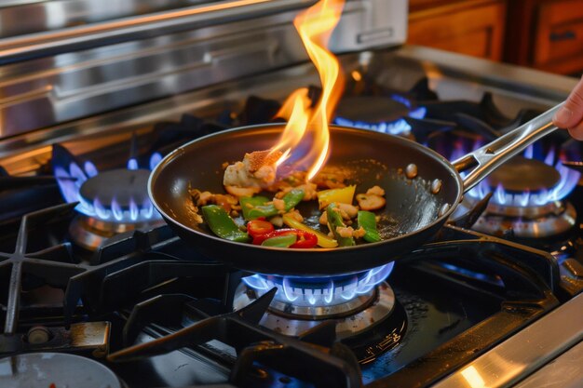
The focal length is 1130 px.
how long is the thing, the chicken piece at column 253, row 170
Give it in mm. 60 millimetres
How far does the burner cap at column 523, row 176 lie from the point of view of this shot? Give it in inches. 46.3 inches
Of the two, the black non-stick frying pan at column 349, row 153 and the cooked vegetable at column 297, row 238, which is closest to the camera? The cooked vegetable
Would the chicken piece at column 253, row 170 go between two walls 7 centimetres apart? Yes
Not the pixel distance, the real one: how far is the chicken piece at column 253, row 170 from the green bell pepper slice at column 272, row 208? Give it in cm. 4.2 centimetres
